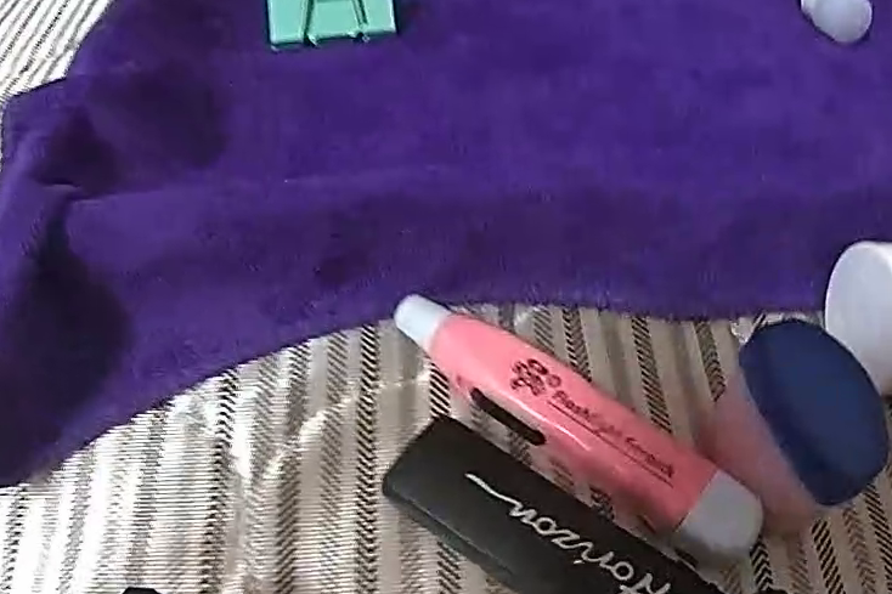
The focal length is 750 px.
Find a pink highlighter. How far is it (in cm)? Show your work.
Pixel: (577, 445)
Edge pixels: (398, 310), (753, 541)
Span in the image = √((753 - 398)² + (541 - 310)²) = 424 px
Real span ≈ 8.9 cm
Depth = focal length · real span / span in the image = 750 · 8.9 / 424 = 15.7 cm
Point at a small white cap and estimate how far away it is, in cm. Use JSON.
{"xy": [835, 7], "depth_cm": 23.4}
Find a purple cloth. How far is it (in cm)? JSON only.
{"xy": [529, 135], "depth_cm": 20.1}
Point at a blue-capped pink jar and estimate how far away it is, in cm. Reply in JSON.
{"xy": [808, 426], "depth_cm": 12.1}
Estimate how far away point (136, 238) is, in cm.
14.0
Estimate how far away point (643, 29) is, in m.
0.237
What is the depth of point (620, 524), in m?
0.147
